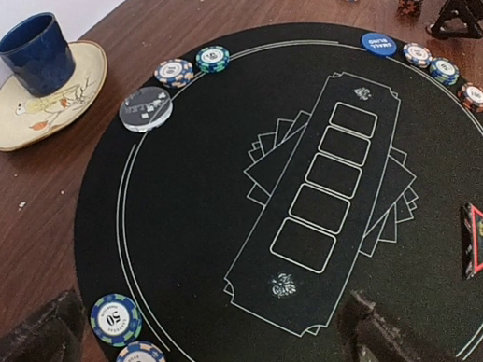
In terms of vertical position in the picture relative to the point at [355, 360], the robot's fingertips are further up.
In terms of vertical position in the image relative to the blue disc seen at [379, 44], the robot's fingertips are further down.
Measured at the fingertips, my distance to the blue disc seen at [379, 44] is 15 inches.
